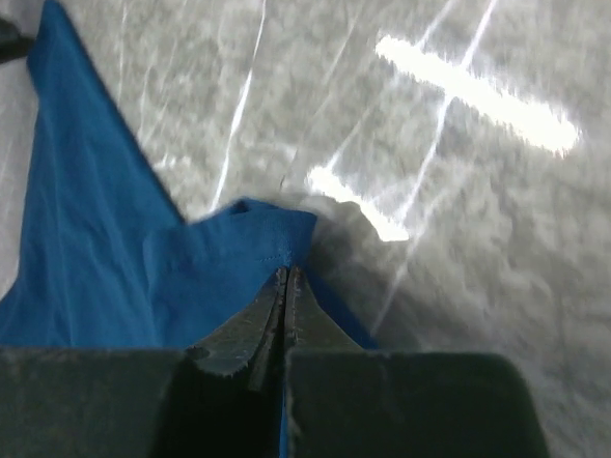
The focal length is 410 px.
Not the pixel distance, the real one: how far is the fabric at (87, 229) from the surface at (327, 270)?
~225 millimetres
depth from camera for the fabric at (87, 229)
311 millimetres from the camera.
Report the depth value at the surface at (117, 50).
270 millimetres, roughly.
How much distance lies between the surface at (581, 374) and the surface at (338, 22), point to point?
About 143 millimetres apart.
Would the surface at (538, 363) be farther from the viewpoint than the surface at (327, 270)? (yes/no)
no
What is the depth value of the surface at (338, 22)?
I'd say 155 millimetres.
What's the length of the vector from the surface at (45, 305) to the surface at (117, 50)?
It comes to 285 millimetres.
